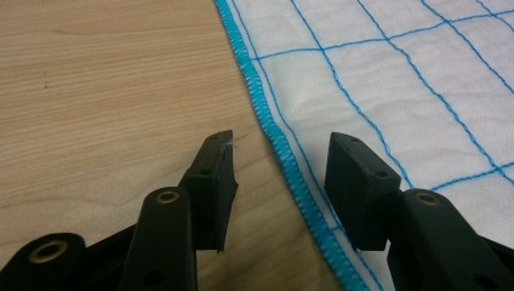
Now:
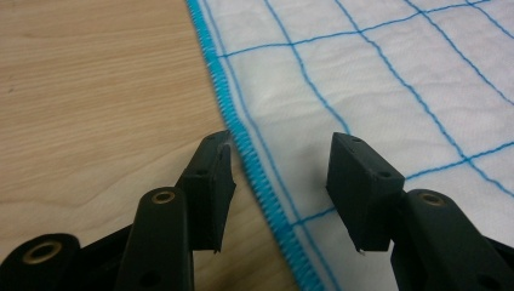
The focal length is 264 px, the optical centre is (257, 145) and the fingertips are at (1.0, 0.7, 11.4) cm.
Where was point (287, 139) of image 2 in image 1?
[324, 145]
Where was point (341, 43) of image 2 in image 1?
[370, 49]
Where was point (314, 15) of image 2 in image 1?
[342, 20]
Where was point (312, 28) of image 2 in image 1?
[341, 34]
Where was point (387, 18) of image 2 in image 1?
[413, 26]
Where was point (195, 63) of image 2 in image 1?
[228, 65]
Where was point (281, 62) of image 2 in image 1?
[314, 67]
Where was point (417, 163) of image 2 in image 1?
[450, 171]
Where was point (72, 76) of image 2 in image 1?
[105, 75]
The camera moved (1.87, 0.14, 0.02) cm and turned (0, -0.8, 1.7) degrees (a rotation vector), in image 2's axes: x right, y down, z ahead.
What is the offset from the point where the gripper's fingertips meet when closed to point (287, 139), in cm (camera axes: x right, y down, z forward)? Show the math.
Match in image 1: (324, 145)
Lens distortion: small
Corrected for the turn = (324, 145) rotated by (0, 0.8, -1.7) degrees = (328, 143)
Shift in x = 328 - 287 = 41 px
Pixels from centre = 328 - 257 = 71 px
Depth = (focal length × move right - pixels from centre × move ahead) / shift = (264 × 1.87 - 71 × 0.02) / 41 = (493.68 - 1.42) / 41 = 492.26 / 41 = 12.0 cm
Right of the camera = (x - centre x) × depth / focal length = (287 - 257) × 12.0 / 264 = 1.4 cm
Down from the camera = (y - centre y) × depth / focal length = (139 - 145) × 12.0 / 264 = -0.3 cm
Offset = (right, down, depth) - fingertips = (1.4, -0.3, 12.0) - (1.0, 0.7, 11.4) = (0.4, -1.0, 0.6) cm
Between the fingers? maybe
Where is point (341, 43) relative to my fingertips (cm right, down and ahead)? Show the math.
Match in image 1: (370, 49)
Lens distortion: small
Corrected for the turn = (370, 49) rotated by (0, 0.8, -1.7) degrees = (371, 45)
Shift in x = 371 - 341 = 30 px
Pixels from centre = 371 - 257 = 114 px
Depth = (focal length × move right - pixels from centre × move ahead) / shift = (264 × 1.87 - 114 × 0.02) / 30 = (493.68 - 2.28) / 30 = 491.4 / 30 = 16.4 cm
Right of the camera = (x - centre x) × depth / focal length = (341 - 257) × 16.4 / 264 = 5.2 cm
Down from the camera = (y - centre y) × depth / focal length = (43 - 145) × 16.4 / 264 = -6.3 cm
Offset = (right, down, depth) - fingertips = (5.2, -6.3, 16.4) - (1.0, 0.7, 11.4) = (4.2, -7.0, 5.0) cm
Between the fingers? no
